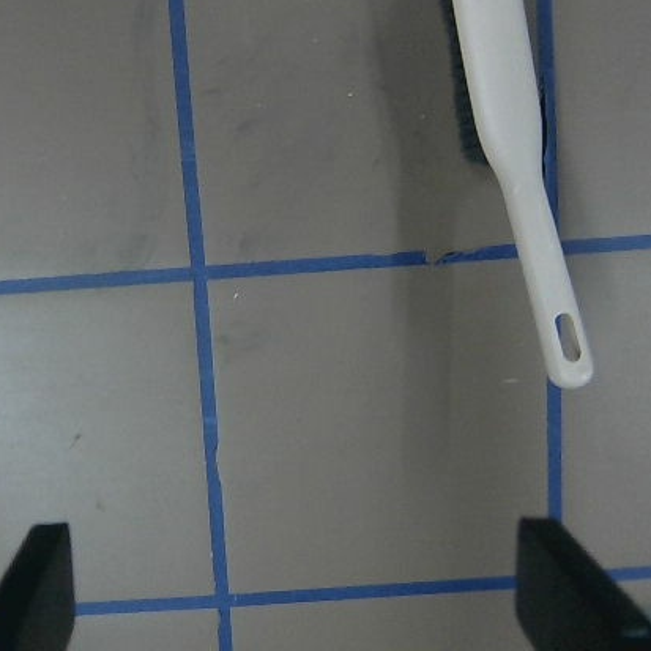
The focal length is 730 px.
how far is the brush at x=511, y=101 off the gripper centerline, left or right? Report lengths in cm. Round it. Spell it out.
Answer:
Fifteen centimetres right
Is the brush at x=511, y=101 still farther away than 20 centimetres along the line the tool tip is pointing? Write 1 for yes and 0 for no.
Answer:
1
